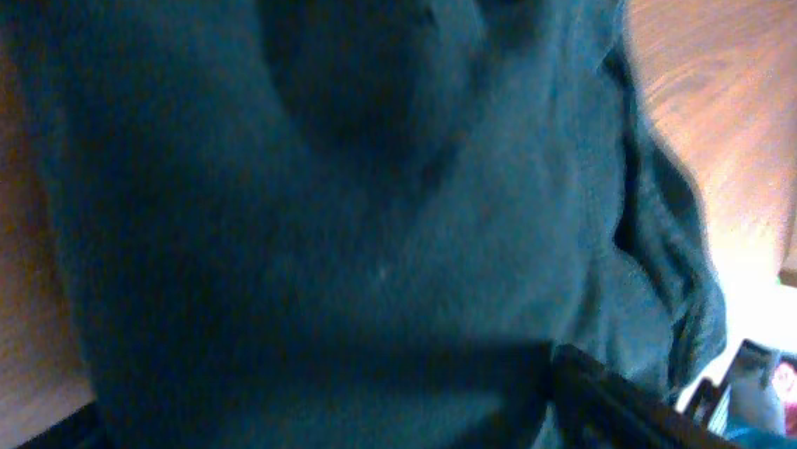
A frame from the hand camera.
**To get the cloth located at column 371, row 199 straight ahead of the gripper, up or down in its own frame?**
up

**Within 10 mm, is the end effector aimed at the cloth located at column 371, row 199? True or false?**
false

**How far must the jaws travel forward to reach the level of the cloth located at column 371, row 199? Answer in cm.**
1.5

